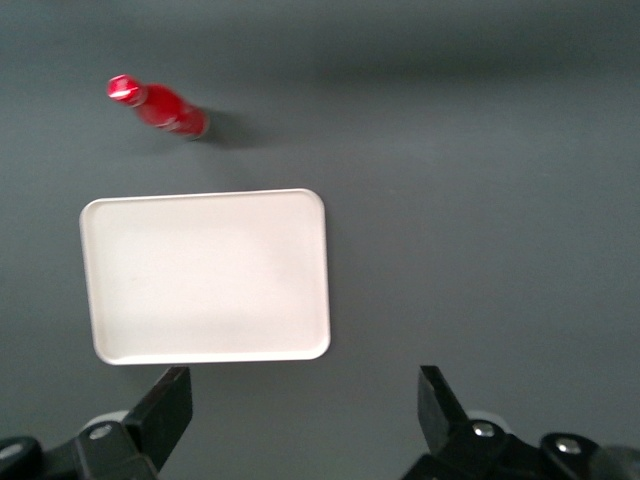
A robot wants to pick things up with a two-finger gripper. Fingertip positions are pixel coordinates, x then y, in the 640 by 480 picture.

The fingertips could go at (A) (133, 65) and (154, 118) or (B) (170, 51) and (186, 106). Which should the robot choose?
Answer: A

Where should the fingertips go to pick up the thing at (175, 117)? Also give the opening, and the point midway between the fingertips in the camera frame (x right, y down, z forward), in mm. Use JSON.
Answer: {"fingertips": [[134, 119], [153, 79]], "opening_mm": 50, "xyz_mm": [-205, -160, 435]}

